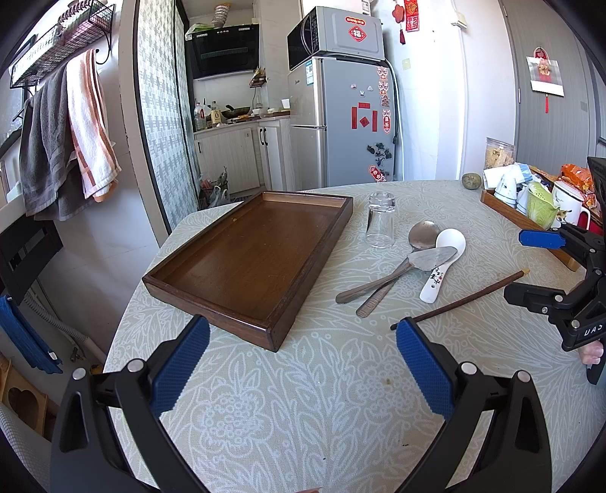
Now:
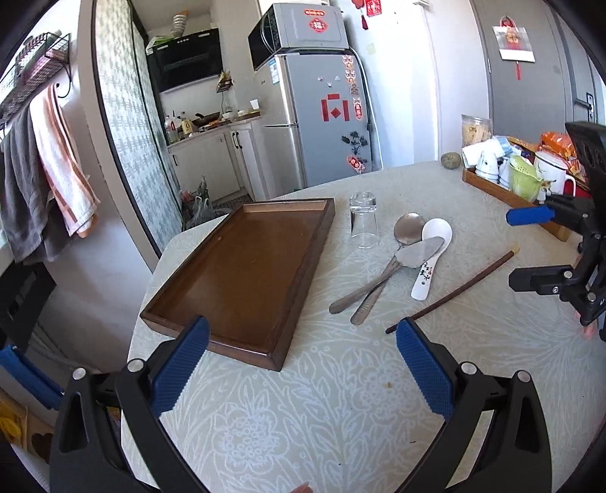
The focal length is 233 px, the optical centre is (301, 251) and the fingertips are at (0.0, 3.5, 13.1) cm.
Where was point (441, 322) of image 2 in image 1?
[447, 327]
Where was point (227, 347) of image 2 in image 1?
[226, 319]
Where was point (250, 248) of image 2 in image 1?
[264, 232]
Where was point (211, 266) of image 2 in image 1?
[222, 244]
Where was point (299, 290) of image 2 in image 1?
[307, 277]
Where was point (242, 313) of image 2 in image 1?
[247, 289]
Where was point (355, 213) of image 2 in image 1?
[373, 211]
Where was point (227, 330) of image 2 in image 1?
[229, 302]
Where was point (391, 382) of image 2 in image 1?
[390, 379]
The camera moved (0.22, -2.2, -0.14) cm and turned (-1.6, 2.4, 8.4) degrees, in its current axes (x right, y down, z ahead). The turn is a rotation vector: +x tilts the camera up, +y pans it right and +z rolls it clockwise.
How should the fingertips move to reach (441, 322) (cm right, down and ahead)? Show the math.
In image 1: (447, 327)
Lens distortion: too large to triangulate
Depth: about 18.1 cm
Right of the camera: about 13.1 cm
Down from the camera: about 6.6 cm
Offset = (right, down, depth) - fingertips = (13.1, 6.6, 18.1) - (0.0, 3.5, 13.1) = (13.1, 3.1, 5.0) cm
Would closing now pinch that exact spot? no
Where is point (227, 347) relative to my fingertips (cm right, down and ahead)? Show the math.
In image 1: (226, 319)
Lens distortion: too large to triangulate
Depth: about 17.4 cm
Right of the camera: about -6.1 cm
Down from the camera: about 7.9 cm
Offset = (right, down, depth) - fingertips = (-6.1, 7.9, 17.4) - (0.0, 3.5, 13.1) = (-6.1, 4.4, 4.3) cm
Would closing now pinch that exact spot? no
